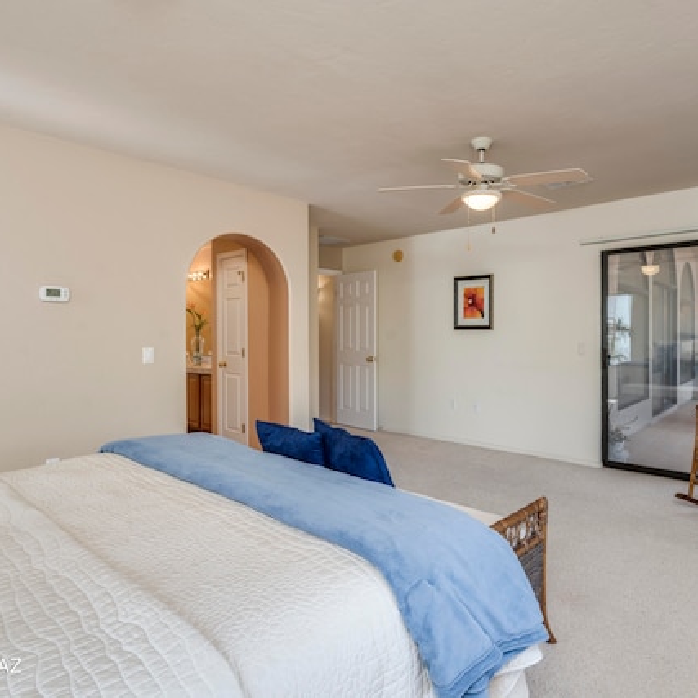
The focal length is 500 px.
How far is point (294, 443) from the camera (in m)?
2.180
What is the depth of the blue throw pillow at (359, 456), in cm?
201.4
